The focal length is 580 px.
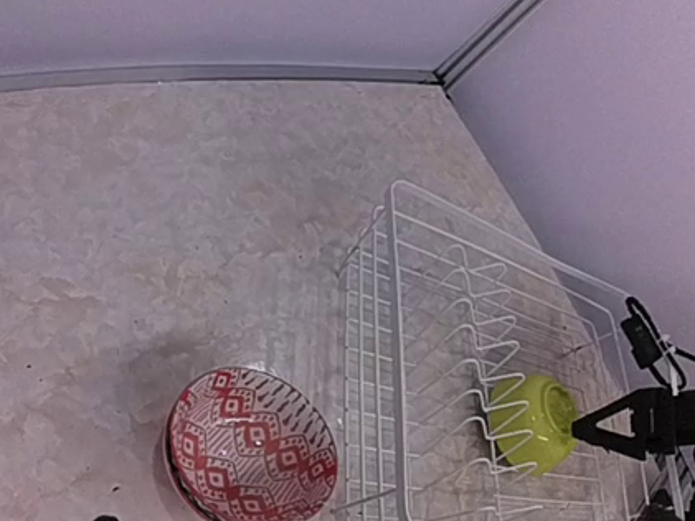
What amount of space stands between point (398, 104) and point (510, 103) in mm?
222

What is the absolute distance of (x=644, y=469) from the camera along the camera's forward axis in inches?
28.83

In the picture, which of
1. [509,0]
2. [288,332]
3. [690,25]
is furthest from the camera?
[509,0]

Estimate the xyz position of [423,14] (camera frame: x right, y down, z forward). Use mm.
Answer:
(105, -349, 771)

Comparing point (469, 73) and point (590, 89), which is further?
point (469, 73)

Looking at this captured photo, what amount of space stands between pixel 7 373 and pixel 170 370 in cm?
12.7

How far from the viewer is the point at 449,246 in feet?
2.321

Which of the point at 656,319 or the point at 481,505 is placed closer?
the point at 481,505

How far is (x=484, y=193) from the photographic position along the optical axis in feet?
2.690

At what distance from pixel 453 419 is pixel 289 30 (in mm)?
484

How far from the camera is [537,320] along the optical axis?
0.740 metres

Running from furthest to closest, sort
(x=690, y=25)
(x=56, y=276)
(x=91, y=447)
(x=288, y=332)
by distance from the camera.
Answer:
1. (x=690, y=25)
2. (x=288, y=332)
3. (x=56, y=276)
4. (x=91, y=447)

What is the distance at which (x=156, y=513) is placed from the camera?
0.369 meters

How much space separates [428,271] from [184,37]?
0.380 m

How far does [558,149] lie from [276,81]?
1.498ft

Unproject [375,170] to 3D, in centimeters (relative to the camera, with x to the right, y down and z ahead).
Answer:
(3.4, -10.8, 69.7)

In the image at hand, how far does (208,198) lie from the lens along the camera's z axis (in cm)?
53.4

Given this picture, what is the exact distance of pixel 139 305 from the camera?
44.3 centimetres

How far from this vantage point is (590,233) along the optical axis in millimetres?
851

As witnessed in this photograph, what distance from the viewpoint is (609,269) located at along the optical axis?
0.839 m

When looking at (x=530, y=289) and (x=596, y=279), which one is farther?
(x=596, y=279)

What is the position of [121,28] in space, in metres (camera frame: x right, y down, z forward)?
(-0.228, -0.231, 0.524)

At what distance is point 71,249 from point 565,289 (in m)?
0.674
